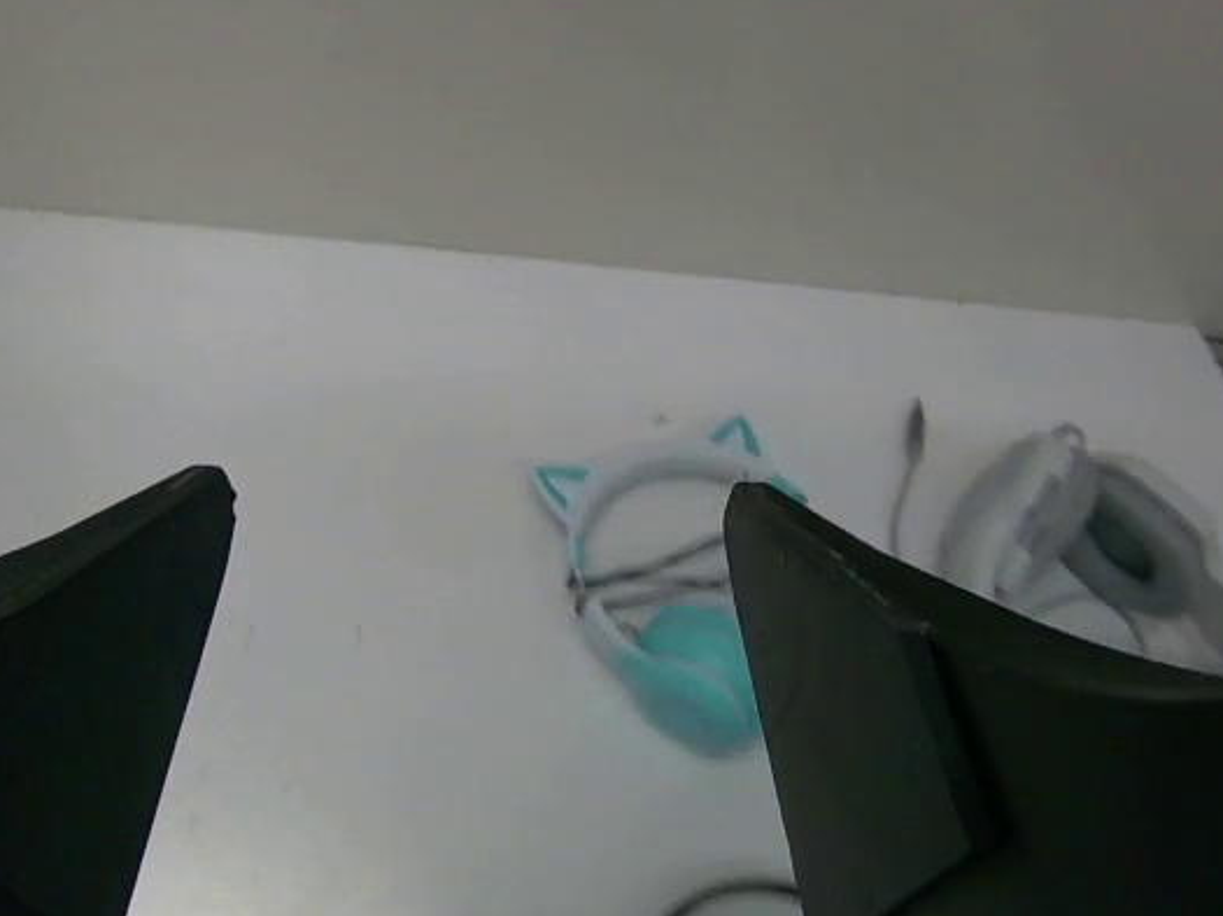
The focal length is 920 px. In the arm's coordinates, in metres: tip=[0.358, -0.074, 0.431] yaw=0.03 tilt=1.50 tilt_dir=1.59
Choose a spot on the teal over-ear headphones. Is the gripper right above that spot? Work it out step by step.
Teal over-ear headphones: pixel (683, 667)
Spot straight below the gripper: (372, 867)
Offset right in the picture ≈ 0.158 m
Offset up in the picture ≈ 0.095 m
Picture right, in the arm's axes = (cos(yaw), sin(yaw)) = (cos(0.03), sin(0.03)) = (1.000, 0.030)
Picture up, in the arm's axes = (-sin(yaw), cos(yaw)) = (-0.030, 1.000)
Move = offset right × picture right + offset up × picture up = 0.158 × (1.000, 0.030) + 0.095 × (-0.030, 1.000) = (0.155, 0.100) m
New position = tip + move = (0.358, -0.074) + (0.155, 0.100) = (0.513, 0.026) m
Distance to move = √(0.155² + 0.100²) = 0.184 m
Lined up (within 0.02 m)? 0.184 ≥ 0.02, so no
